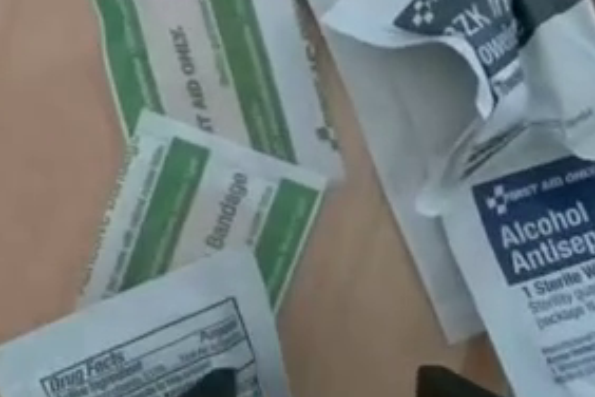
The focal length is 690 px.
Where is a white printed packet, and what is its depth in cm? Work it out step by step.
Location: (207, 55)
Edges: (105, 58), (294, 3)
Apparent size = sqrt((294 - 105)^2 + (58 - 3)^2) = 197 px
Real size: about 3.3 cm
Distance from the camera = focal length * real size / apparent size = 690 * 3.3 / 197 = 11.6 cm
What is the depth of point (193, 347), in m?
0.111
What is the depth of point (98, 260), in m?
0.119
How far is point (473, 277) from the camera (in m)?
0.114
